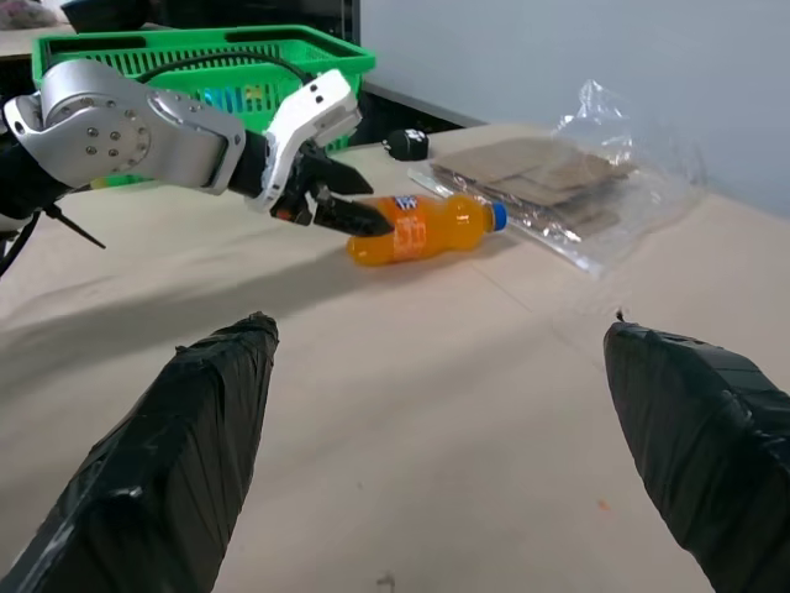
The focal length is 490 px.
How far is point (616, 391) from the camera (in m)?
0.097
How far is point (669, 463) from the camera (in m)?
0.076
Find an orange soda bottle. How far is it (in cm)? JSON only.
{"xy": [428, 225], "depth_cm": 43.0}
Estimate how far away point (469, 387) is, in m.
0.322
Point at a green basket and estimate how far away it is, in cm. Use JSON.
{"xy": [242, 87], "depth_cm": 60.2}
